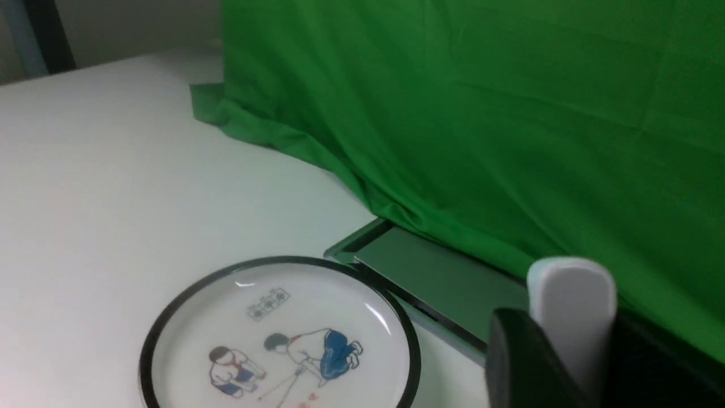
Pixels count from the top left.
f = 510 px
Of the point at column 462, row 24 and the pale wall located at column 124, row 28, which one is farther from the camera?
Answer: pale wall located at column 124, row 28
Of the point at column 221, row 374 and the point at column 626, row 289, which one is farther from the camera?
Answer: point at column 626, row 289
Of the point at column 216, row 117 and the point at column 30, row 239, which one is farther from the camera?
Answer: point at column 216, row 117
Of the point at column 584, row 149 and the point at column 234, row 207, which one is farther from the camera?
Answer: point at column 234, row 207
